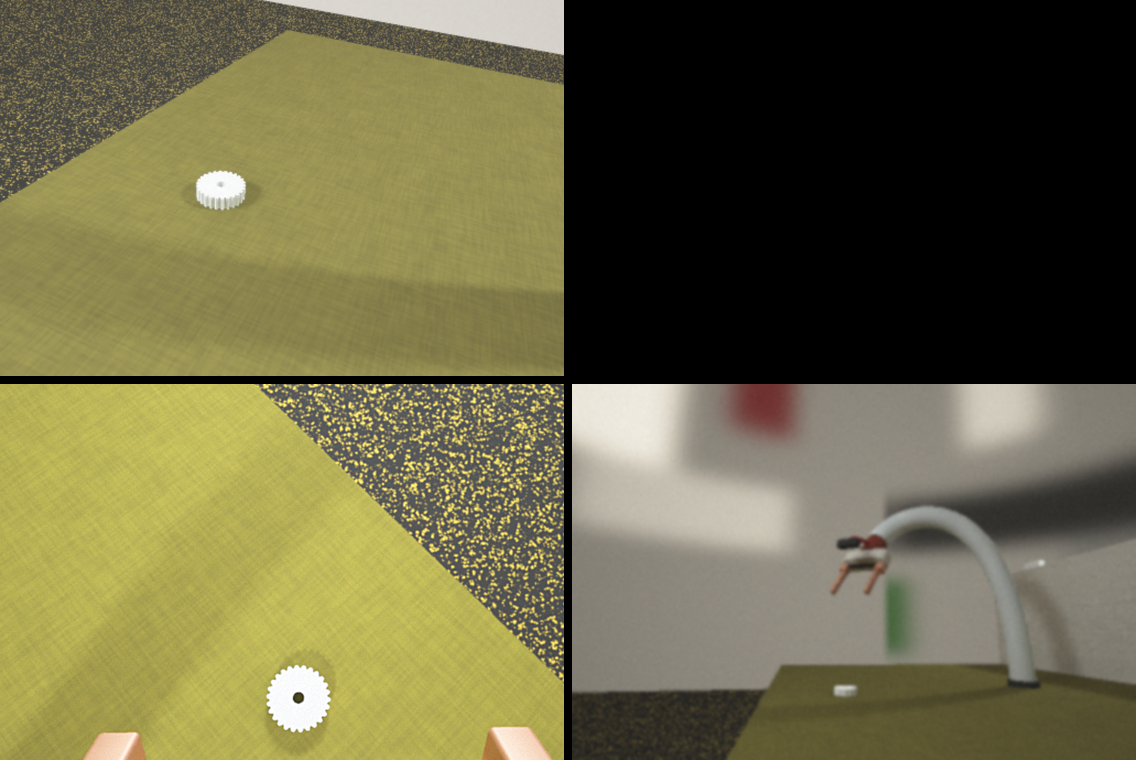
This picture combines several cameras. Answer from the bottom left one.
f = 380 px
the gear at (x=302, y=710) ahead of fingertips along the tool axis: 18.5 cm
